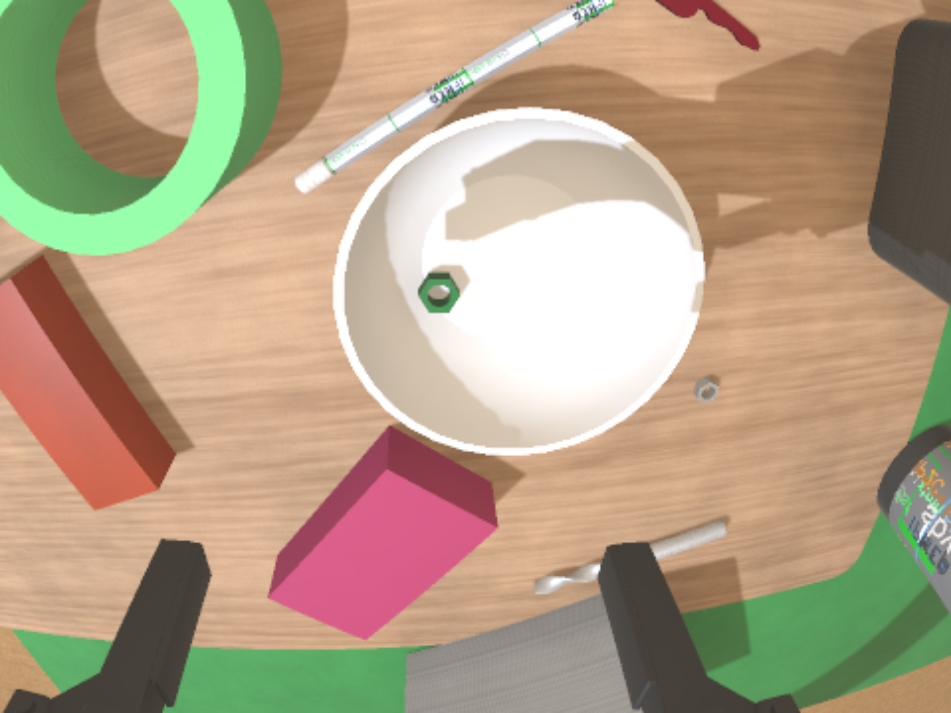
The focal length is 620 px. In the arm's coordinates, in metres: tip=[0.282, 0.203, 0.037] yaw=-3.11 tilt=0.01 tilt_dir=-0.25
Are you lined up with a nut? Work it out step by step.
Nut: at (444, 302)
Going straight down, the gripper lands at: (409, 315)
Error right in the picture ≈ 0.013 m
Error up in the picture ≈ 0.006 m
Picture right, in the arm's axes = (cos(yaw), sin(yaw)) = (cos(-3.11), sin(-3.11)) = (-1.000, -0.032)
Picture up, in the arm's axes = (-sin(yaw), cos(yaw)) = (0.032, -1.000)
Move = error right · picture right + error up · picture up = 0.013 · (-1.000, -0.032) + 0.006 · (0.032, -1.000) = (-0.013, -0.006) m
Target = tip + move = (0.282, 0.203) + (-0.013, -0.006) = (0.269, 0.197) m
Distance to move = √((-0.013)² + (-0.006)²) = 0.014 m
Lined up (within 0.02 m)? 0.014 < 0.02, so yes
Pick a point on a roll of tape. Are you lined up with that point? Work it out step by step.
Roll of tape: at (52, 165)
Going straight down, the gripper lands at: (409, 315)
Error right in the picture ≈ -0.123 m
Error up in the picture ≈ 0.065 m
Picture right, in the arm's axes = (cos(yaw), sin(yaw)) = (cos(-3.11), sin(-3.11)) = (-1.000, -0.032)
Picture up, in the arm's axes = (-sin(yaw), cos(yaw)) = (0.032, -1.000)
Move = error right · picture right + error up · picture up = -0.123 · (-1.000, -0.032) + 0.065 · (0.032, -1.000) = (0.125, -0.061) m
Target = tip + move = (0.282, 0.203) + (0.125, -0.061) = (0.407, 0.142) m
Distance to move = √(0.125² + (-0.061)²) = 0.139 m
Lined up (within 0.02 m)? 0.139 ≥ 0.02, so no
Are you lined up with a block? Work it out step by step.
Block: at (383, 535)
Going straight down, the gripper lands at: (409, 315)
Error right in the picture ≈ -0.010 m
Error up in the picture ≈ -0.093 m
Picture right, in the arm's axes = (cos(yaw), sin(yaw)) = (cos(-3.11), sin(-3.11)) = (-1.000, -0.032)
Picture up, in the arm's axes = (-sin(yaw), cos(yaw)) = (0.032, -1.000)
Move = error right · picture right + error up · picture up = -0.010 · (-1.000, -0.032) + (-0.093) · (0.032, -1.000) = (0.007, 0.093) m
Target = tip + move = (0.282, 0.203) + (0.007, 0.093) = (0.289, 0.296) m
Distance to move = √(0.007² + 0.093²) = 0.093 m
Lined up (within 0.02 m)? 0.093 ≥ 0.02, so no
